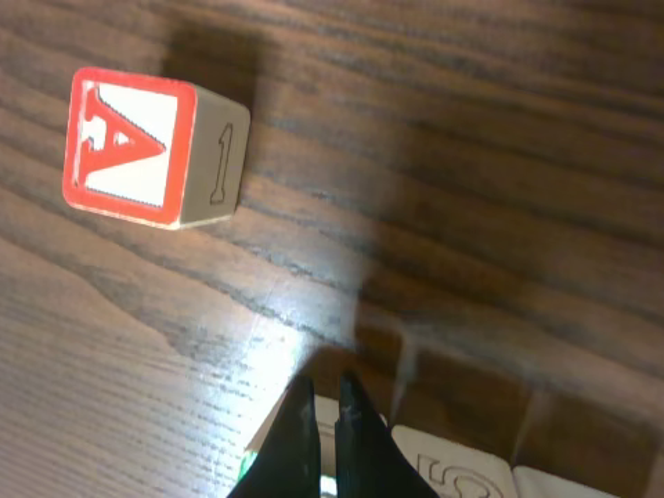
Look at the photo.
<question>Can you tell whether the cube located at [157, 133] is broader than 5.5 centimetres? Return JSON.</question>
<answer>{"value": false}</answer>
